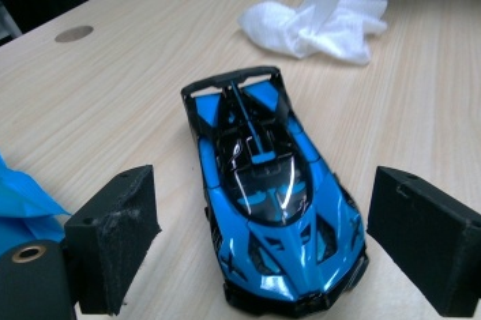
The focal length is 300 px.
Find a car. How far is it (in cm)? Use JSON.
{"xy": [282, 213], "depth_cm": 13.5}
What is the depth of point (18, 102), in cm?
27.8
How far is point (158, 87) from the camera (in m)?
0.265
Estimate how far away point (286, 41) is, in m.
0.268
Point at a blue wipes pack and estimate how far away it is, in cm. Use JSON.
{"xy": [3, 210], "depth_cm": 12.6}
